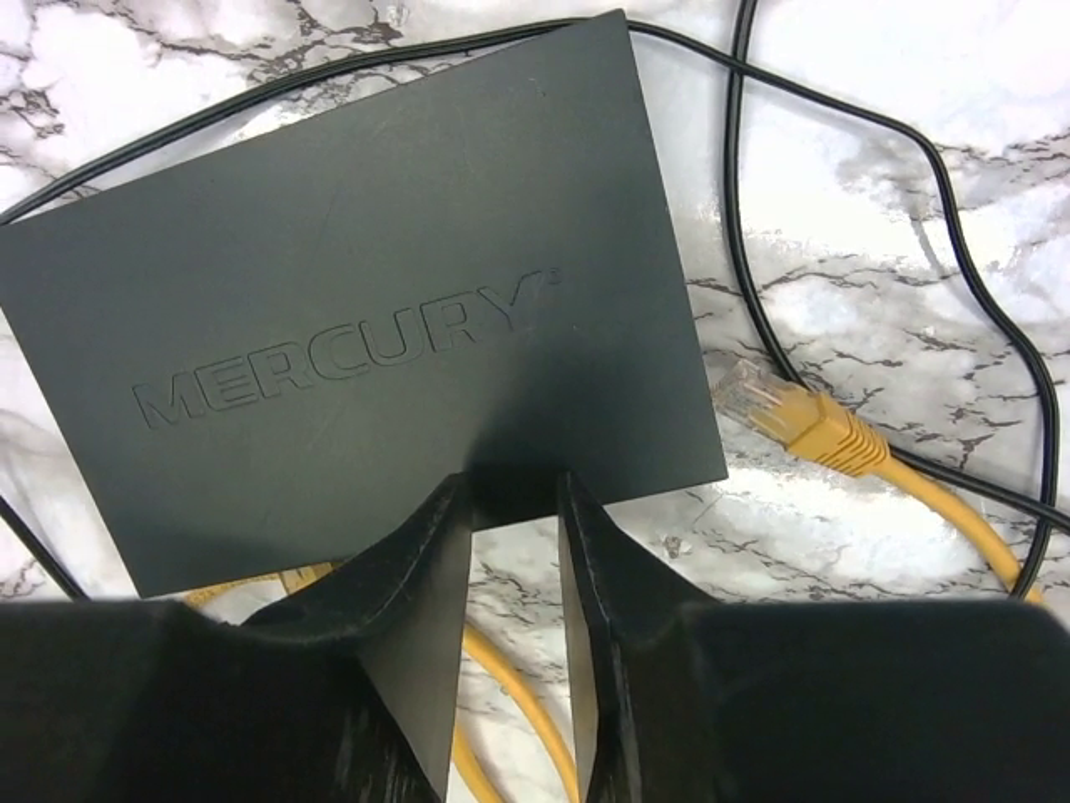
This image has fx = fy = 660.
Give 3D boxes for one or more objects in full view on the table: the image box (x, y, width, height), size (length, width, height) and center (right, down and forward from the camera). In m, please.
1. yellow ethernet cable: [712, 360, 308, 229]; [0.097, 0.015, 0.024]; [0.084, 0.018, 0.154] m

